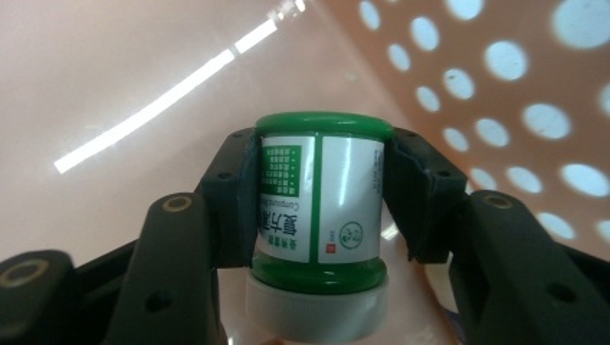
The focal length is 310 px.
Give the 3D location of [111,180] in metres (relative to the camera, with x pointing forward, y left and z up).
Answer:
(0.106, 0.066, -0.002)

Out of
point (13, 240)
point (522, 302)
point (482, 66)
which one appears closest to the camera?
point (522, 302)

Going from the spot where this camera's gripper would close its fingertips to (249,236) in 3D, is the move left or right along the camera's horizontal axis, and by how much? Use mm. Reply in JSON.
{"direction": "left", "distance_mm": 18}

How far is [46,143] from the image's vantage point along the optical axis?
0.341 feet

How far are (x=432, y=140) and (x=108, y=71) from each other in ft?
0.367

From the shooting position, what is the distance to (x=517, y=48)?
0.059 metres

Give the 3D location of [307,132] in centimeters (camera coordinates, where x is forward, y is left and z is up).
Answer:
(7.6, 0.0, 1.0)

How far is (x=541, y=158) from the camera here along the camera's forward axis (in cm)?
7.1

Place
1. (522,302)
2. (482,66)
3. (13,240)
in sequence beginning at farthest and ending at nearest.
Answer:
(13,240) → (482,66) → (522,302)

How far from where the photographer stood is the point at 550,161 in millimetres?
69

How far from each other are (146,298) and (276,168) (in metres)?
0.042

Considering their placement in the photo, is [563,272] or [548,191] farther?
[548,191]

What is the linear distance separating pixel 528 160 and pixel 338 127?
46mm

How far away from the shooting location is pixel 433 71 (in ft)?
0.273

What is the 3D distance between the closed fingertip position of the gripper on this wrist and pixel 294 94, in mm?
25

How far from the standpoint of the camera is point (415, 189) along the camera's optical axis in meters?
0.075

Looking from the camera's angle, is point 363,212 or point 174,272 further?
point 363,212

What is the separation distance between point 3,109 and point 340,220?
116 mm

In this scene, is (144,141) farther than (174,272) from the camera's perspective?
Yes

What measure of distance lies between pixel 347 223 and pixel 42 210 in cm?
10.3

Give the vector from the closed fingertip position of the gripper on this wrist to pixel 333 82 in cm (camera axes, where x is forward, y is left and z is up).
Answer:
(0.3, -0.5, 2.8)

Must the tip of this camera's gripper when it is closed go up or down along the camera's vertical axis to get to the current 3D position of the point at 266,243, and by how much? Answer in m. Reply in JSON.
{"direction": "down", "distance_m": 0.023}

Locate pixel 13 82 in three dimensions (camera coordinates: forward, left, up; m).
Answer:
(0.103, 0.097, 0.030)

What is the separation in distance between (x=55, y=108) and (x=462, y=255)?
129 millimetres

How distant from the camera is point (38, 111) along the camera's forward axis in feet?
0.340

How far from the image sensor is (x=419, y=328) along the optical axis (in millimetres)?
117

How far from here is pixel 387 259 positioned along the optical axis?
116 millimetres
